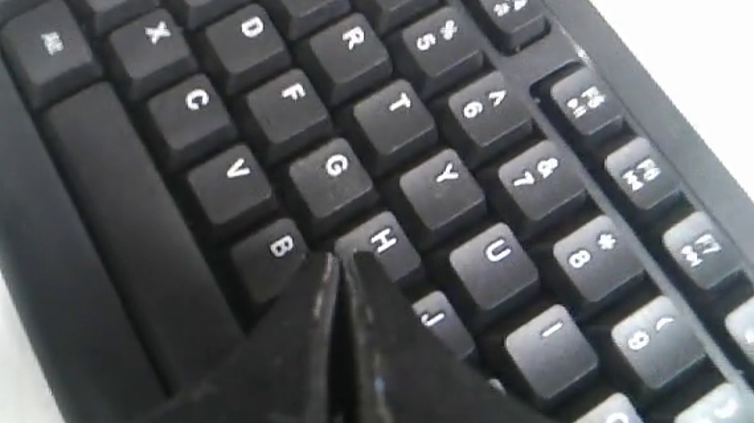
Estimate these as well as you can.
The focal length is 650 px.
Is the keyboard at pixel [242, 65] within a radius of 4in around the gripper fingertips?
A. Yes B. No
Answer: A. Yes
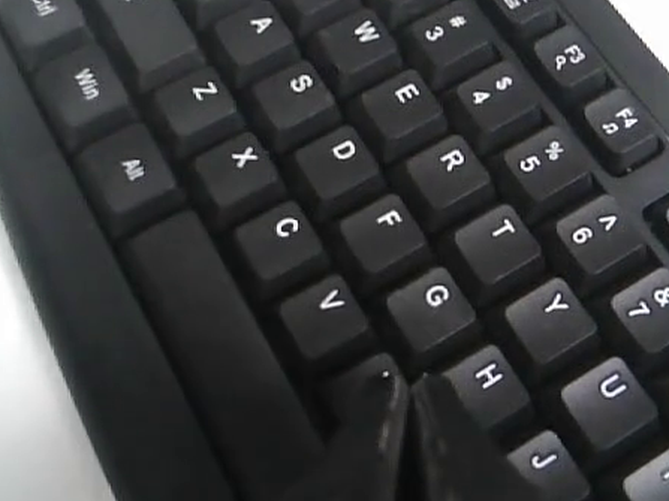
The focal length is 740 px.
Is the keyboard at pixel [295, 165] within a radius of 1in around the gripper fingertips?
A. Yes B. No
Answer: B. No
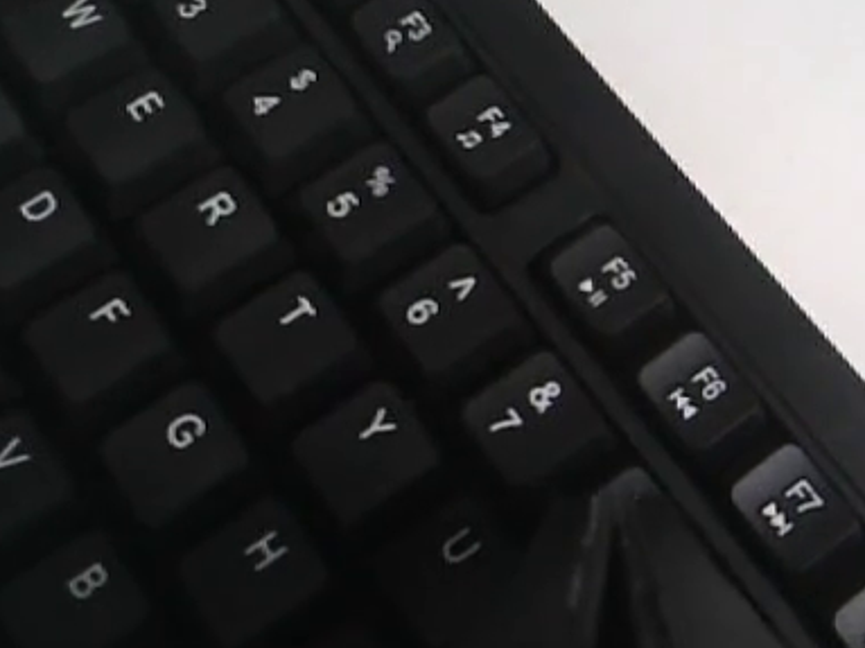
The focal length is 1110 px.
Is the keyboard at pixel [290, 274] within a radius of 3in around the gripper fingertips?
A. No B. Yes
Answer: B. Yes
